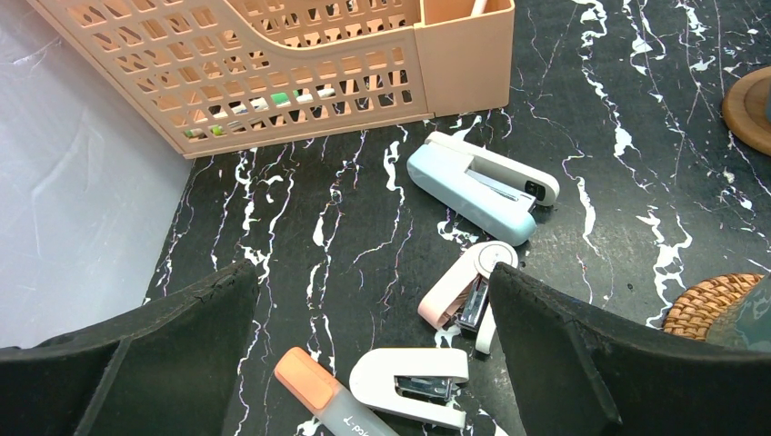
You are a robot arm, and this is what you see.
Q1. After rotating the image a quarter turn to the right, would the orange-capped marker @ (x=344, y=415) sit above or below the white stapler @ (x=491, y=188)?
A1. Above.

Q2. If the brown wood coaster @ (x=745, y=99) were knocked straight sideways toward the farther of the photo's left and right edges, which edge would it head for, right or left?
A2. Left.

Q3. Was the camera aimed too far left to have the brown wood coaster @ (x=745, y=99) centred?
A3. Yes.

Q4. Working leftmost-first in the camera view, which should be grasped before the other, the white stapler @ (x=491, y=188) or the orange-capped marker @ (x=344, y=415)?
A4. The orange-capped marker.

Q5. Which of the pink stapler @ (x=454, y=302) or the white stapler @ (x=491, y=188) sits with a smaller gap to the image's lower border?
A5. The pink stapler.

